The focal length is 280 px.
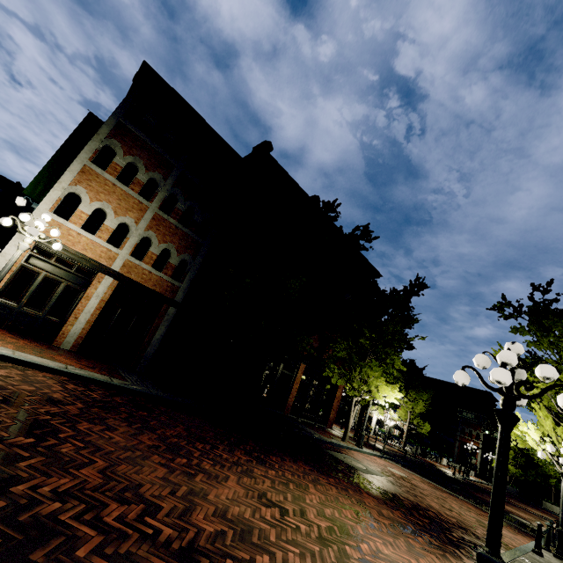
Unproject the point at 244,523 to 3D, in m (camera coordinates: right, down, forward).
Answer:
(-0.52, 3.46, 4.02)

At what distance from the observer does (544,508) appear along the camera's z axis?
32.3 metres

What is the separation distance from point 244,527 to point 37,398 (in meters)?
4.59

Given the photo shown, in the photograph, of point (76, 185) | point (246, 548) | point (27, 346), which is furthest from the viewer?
point (76, 185)

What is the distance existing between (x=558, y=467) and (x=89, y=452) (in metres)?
15.8

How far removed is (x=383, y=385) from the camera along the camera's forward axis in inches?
645

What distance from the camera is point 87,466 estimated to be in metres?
3.84

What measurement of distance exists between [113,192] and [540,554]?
63.7 feet

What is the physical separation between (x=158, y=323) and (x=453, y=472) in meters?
31.7

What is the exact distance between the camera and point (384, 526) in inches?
244

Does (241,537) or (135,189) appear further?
(135,189)

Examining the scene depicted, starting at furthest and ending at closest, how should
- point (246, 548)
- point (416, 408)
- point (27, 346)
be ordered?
point (416, 408) → point (27, 346) → point (246, 548)

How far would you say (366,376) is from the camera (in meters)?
17.1

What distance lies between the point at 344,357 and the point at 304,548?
50.3ft

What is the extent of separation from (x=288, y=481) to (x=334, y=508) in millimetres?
1118

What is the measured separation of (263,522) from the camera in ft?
14.0

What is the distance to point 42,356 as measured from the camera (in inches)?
321

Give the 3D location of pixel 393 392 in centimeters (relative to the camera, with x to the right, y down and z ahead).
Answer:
(697, 692, 1750)

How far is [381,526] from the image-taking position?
611 cm

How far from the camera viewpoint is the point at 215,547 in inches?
129

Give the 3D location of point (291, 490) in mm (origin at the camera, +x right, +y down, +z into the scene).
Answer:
(218, 4494, 6055)

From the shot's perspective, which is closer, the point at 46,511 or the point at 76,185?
the point at 46,511

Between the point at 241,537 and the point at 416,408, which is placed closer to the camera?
the point at 241,537
